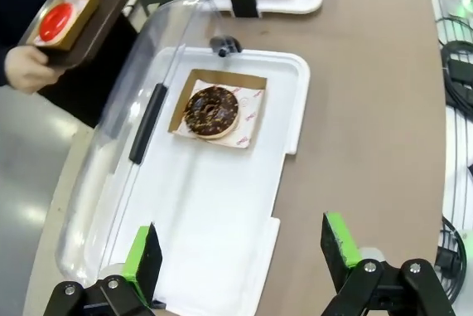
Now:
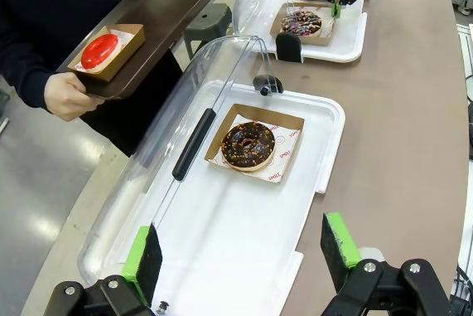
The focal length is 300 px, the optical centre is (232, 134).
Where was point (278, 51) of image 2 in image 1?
[234, 8]
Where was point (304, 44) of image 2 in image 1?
out of view
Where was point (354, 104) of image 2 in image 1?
[318, 57]
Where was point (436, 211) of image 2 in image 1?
[414, 163]
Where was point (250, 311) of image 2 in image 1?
[233, 282]
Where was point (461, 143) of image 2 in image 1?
[436, 91]
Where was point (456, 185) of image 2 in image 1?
[432, 135]
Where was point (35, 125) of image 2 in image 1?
[5, 115]
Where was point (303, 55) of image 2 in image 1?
[260, 10]
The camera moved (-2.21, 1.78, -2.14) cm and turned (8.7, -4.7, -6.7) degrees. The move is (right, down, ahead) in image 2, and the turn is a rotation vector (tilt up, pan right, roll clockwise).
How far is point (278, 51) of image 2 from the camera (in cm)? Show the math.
Same point in image 1: (234, 8)
Lens distortion: too large to triangulate
Depth by eye ≈ 63.3 cm
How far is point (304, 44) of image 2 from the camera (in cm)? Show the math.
Same point in image 1: out of view, so can't triangulate
Depth by eye ≈ 64.4 cm
